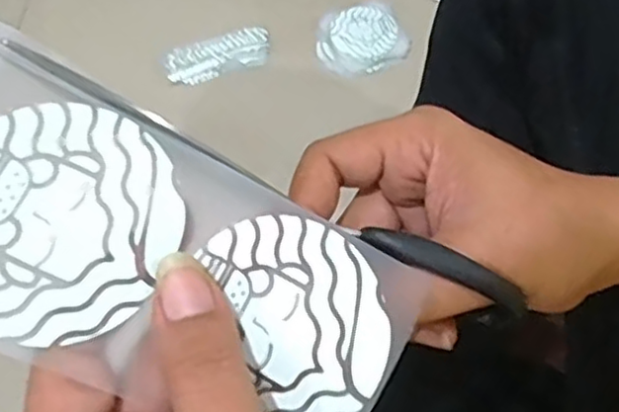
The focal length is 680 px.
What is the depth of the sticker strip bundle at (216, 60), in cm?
71.0
